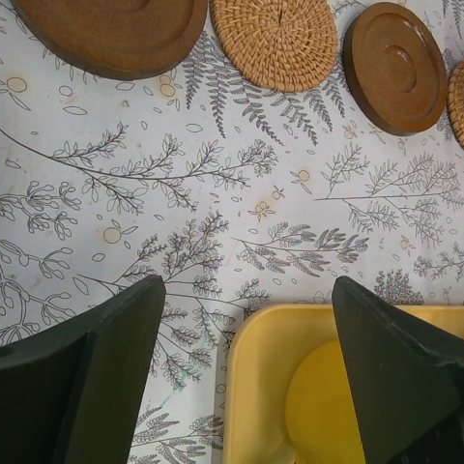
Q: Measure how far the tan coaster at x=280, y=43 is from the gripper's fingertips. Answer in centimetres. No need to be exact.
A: 19 cm.
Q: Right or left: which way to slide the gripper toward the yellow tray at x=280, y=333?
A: Right.
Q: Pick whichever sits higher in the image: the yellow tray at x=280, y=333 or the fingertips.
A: The fingertips.
